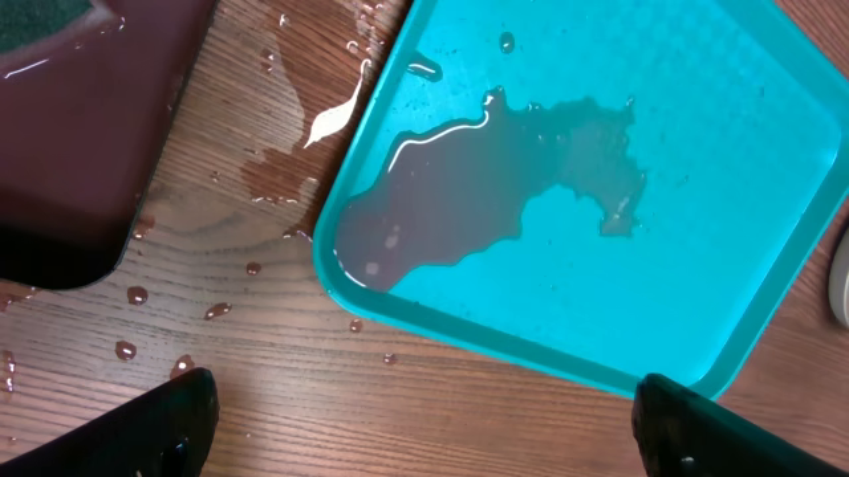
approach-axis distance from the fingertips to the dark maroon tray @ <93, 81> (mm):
140
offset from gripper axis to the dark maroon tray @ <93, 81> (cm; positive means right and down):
-15.4, -5.1
